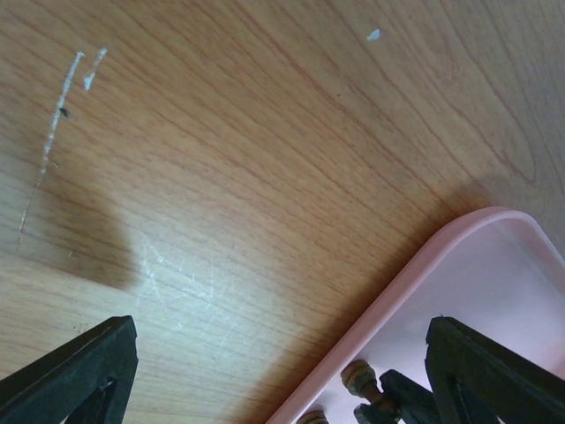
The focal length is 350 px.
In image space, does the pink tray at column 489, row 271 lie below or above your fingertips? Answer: Above.
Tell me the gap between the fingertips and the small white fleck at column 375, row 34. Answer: About 8.9 cm.
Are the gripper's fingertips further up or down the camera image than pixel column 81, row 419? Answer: Up.
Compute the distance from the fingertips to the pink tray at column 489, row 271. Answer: About 12.6 cm.
